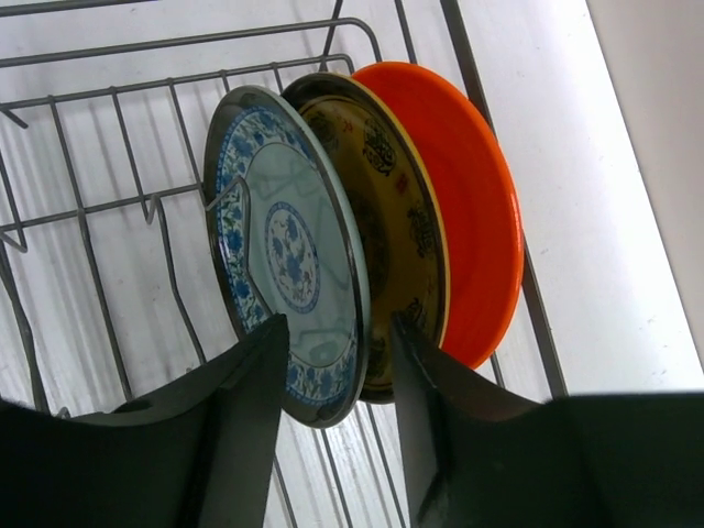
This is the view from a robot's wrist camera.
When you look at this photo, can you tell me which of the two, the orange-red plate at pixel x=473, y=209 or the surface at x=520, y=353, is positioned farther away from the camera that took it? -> That's the surface at x=520, y=353.
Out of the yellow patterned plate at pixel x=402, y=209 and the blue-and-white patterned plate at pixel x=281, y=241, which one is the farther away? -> I'd go with the blue-and-white patterned plate.
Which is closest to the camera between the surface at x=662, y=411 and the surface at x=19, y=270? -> The surface at x=662, y=411 is in front.
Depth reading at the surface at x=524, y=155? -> Looks like 0.322 metres.
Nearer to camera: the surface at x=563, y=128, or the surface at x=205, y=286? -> Closer: the surface at x=205, y=286
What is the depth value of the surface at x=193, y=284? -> That's 0.259 metres.
